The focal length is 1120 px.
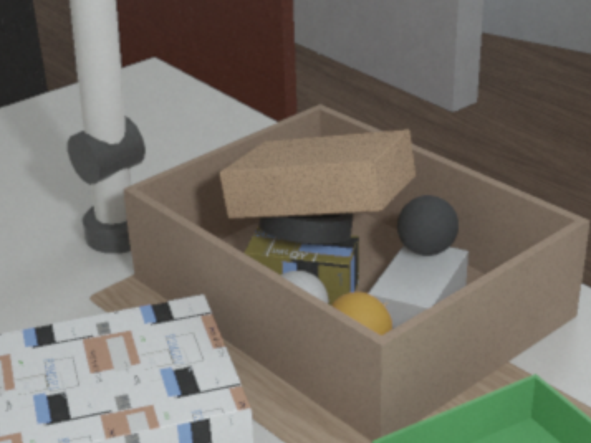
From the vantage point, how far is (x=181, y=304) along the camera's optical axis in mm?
1158

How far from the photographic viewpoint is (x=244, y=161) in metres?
1.23

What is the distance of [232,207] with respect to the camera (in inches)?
47.46

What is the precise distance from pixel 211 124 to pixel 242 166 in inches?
18.13

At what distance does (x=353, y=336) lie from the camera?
1015 mm

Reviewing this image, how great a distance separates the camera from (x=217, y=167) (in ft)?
4.33

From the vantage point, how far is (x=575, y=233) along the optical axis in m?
1.15

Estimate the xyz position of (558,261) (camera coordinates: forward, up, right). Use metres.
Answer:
(1.145, -0.041, 0.265)

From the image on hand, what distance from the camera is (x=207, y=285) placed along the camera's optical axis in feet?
3.88

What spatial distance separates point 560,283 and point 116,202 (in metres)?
0.52

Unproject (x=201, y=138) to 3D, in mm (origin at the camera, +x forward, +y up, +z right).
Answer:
(1617, 120, -136)

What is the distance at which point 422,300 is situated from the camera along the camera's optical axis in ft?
3.82

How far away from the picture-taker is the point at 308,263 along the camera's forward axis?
3.975 feet

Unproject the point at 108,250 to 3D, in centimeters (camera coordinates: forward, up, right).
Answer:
(135.0, -3.5, -22.6)
